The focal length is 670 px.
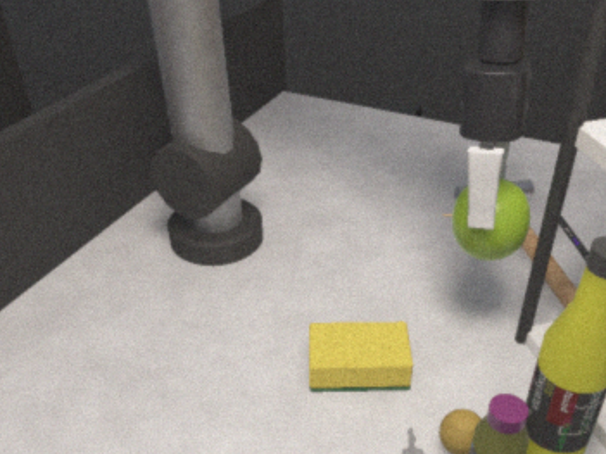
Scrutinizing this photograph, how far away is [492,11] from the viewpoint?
56.3 centimetres

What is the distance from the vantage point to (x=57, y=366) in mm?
693

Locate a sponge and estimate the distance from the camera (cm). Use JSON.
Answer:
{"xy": [359, 356], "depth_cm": 63.8}

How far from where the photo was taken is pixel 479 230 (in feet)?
2.014

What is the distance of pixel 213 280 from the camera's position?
0.806 m

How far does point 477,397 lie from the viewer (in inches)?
24.97

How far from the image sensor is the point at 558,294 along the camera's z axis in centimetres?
74.0

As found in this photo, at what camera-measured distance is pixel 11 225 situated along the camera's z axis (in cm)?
76.1

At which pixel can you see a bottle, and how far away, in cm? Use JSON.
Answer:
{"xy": [577, 365], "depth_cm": 47.5}

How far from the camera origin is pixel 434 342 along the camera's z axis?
0.703m
